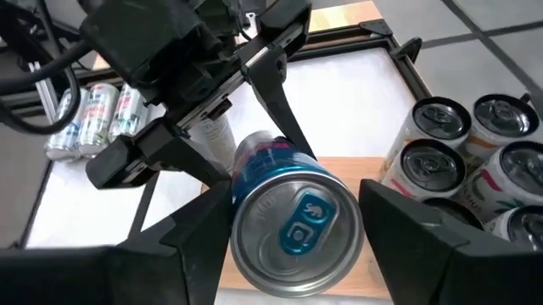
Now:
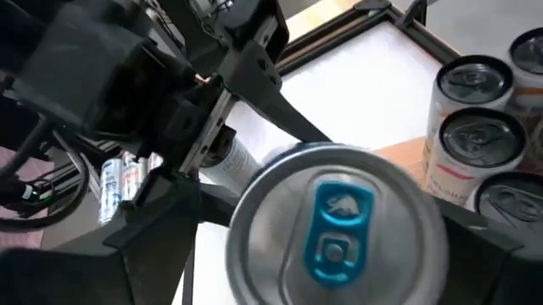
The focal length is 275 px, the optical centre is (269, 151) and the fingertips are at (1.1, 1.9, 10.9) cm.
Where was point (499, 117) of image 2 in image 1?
[450, 154]
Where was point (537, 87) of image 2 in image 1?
[485, 141]
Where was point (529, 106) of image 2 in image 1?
[474, 154]
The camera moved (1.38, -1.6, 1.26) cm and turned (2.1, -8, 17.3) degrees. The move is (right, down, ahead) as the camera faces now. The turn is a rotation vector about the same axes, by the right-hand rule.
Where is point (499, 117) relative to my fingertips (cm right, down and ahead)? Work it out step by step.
Match in image 1: (450, 154)
Lens distortion: small
With the camera's turn undone = (450, 154) rotated by (-2.1, 8, -17.3) degrees = (503, 99)
Disparity in y = 99 - 117 = -18 px
Pixels from centre = 99 - 151 = -52 px
Depth = (focal length · move down - pixels from centre · move ahead) / disparity = (275 · (-1.6) - (-52) · 1.26) / (-18) = (-440 - (-65.52)) / (-18) = -374.48 / (-18) = 20.8 cm
Right of the camera ≈ 17.6 cm
Down from the camera ≈ -2.6 cm
From the fingertips = (right, down, depth) - fingertips = (17.6, -2.6, 20.8) - (1.1, 1.9, 10.9) = (16.5, -4.5, 9.9) cm
If I closed now, would that point be between the fingertips? no
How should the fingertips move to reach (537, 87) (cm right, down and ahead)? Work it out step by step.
Match in image 1: (485, 141)
Lens distortion: small, but there's too little parallax to triangulate reliably
Depth by eye ≈ 21.9 cm
Right of the camera ≈ 21.6 cm
Down from the camera ≈ -5.1 cm
From the fingertips = (right, down, depth) - fingertips = (21.6, -5.1, 21.9) - (1.1, 1.9, 10.9) = (20.5, -7.0, 11.0) cm
If I closed now, would that point be between the fingertips? no
